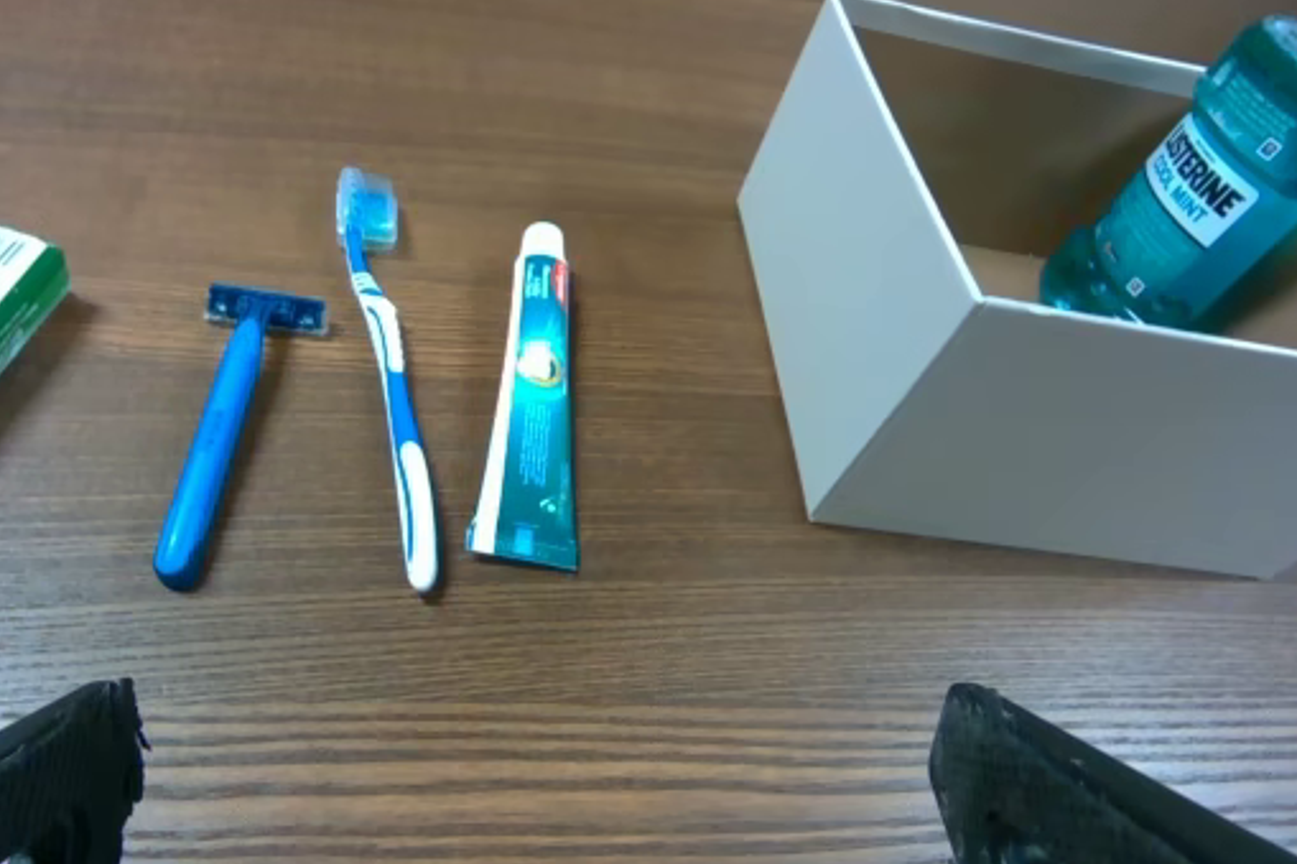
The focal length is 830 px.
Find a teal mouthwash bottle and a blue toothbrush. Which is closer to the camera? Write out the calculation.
Teal mouthwash bottle: at (1249, 161), depth ≈ 29.0 cm
Blue toothbrush: at (368, 207), depth ≈ 33.2 cm
Comparison: 29.0 < 33.2
Closer: teal mouthwash bottle
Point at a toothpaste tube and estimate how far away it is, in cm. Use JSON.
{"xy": [521, 531], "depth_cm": 25.3}
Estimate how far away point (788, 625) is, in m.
0.259
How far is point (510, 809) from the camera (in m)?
0.210
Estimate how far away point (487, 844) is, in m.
0.203
